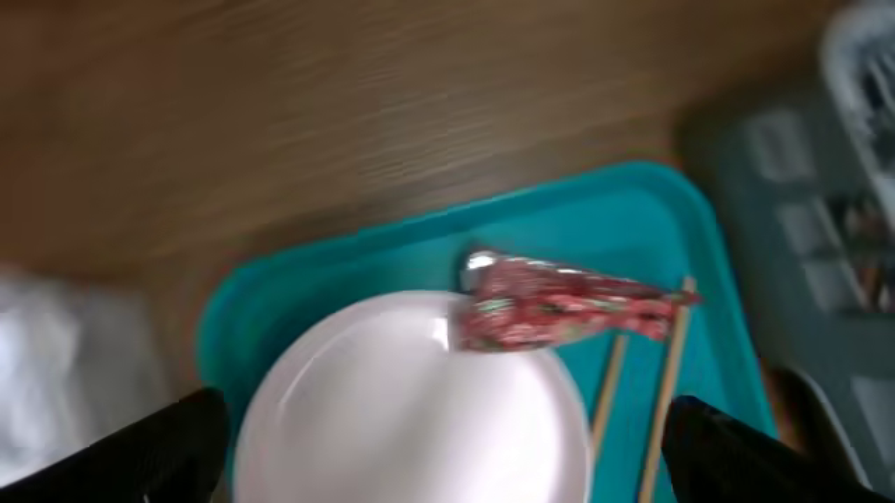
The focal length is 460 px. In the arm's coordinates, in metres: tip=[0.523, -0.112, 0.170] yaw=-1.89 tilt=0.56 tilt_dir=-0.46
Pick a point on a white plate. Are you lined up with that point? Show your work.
White plate: at (406, 405)
Going straight down, the gripper lands at: (422, 340)
Gap right in the picture ≈ -0.008 m
Gap up in the picture ≈ -0.039 m
Picture right, in the arm's axes = (cos(yaw), sin(yaw)) = (cos(-1.89), sin(-1.89)) = (-0.314, -0.949)
Picture up, in the arm's axes = (-sin(yaw), cos(yaw)) = (0.949, -0.314)
Move = gap right * picture right + gap up * picture up = -0.008 * (-0.314, -0.949) + (-0.039) * (0.949, -0.314) = (-0.034, 0.020) m
Target = tip + move = (0.523, -0.112) + (-0.034, 0.020) = (0.489, -0.092) m
Length of the move = sqrt((-0.034)^2 + 0.020^2) = 0.039 m
Lined up (within 0.02 m)? 0.039 >= 0.02, so no
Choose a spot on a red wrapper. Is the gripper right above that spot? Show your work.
Red wrapper: at (560, 303)
Going straight down, the gripper lands at: (422, 340)
Gap right in the picture ≈ 0.069 m
Gap up in the picture ≈ 0.021 m
Picture right, in the arm's axes = (cos(yaw), sin(yaw)) = (cos(-1.89), sin(-1.89)) = (-0.314, -0.949)
Picture up, in the arm's axes = (-sin(yaw), cos(yaw)) = (0.949, -0.314)
Move = gap right * picture right + gap up * picture up = 0.069 * (-0.314, -0.949) + 0.021 * (0.949, -0.314) = (-0.002, -0.072) m
Target = tip + move = (0.523, -0.112) + (-0.002, -0.072) = (0.521, -0.184) m
Length of the move = sqrt((-0.002)^2 + (-0.072)^2) = 0.072 m
Lined up (within 0.02 m)? 0.072 >= 0.02, so no
